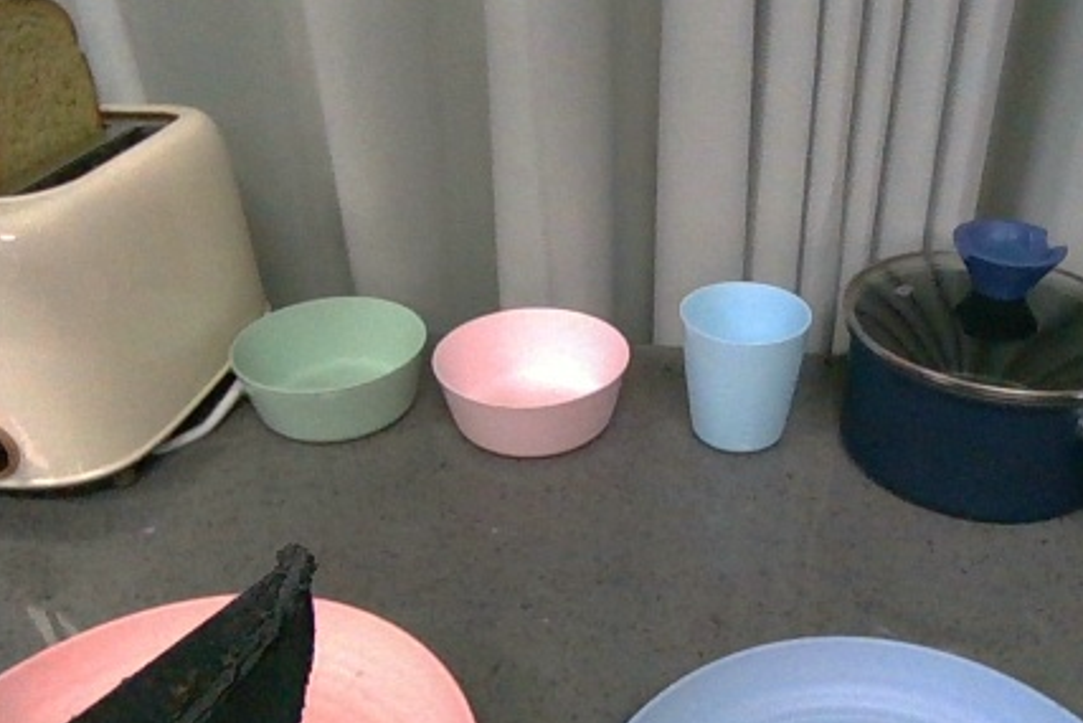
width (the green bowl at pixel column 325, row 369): 10.9 cm
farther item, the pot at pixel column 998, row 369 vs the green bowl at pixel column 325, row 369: the green bowl
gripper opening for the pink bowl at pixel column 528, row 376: 11.1 cm
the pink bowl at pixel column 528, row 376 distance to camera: 64.5 cm
